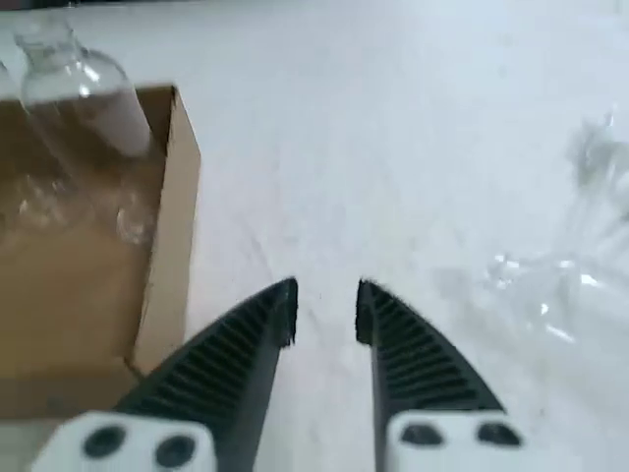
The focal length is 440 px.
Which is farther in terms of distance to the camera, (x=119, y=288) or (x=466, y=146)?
(x=466, y=146)

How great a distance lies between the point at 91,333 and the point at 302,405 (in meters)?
0.12

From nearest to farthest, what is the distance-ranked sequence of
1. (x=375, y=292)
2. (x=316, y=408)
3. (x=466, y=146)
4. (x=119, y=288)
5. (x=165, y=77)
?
(x=375, y=292)
(x=316, y=408)
(x=119, y=288)
(x=466, y=146)
(x=165, y=77)

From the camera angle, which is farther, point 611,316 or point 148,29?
point 148,29

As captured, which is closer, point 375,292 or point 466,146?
point 375,292

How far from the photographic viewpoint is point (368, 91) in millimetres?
366

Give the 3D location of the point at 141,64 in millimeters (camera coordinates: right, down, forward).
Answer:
(-169, -159, 413)

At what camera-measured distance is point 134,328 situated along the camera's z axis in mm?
237

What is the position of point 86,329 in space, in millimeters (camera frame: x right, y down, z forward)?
(-127, 50, 238)

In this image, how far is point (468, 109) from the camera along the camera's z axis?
34.4 cm

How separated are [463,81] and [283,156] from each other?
0.17m

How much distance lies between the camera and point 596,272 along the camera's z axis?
24.4 centimetres

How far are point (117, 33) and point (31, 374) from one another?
394mm

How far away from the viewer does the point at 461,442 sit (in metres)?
0.07

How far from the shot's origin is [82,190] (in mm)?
296

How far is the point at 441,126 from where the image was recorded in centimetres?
33.2

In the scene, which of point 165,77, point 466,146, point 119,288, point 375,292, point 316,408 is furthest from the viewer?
point 165,77

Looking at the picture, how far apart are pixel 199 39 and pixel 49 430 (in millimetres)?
365

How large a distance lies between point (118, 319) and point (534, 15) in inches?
17.97

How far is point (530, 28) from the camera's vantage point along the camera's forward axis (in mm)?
421

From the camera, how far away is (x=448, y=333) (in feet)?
0.74

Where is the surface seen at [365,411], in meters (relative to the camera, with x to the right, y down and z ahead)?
(0.019, 0.080, 0.203)

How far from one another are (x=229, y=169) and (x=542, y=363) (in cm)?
22.6
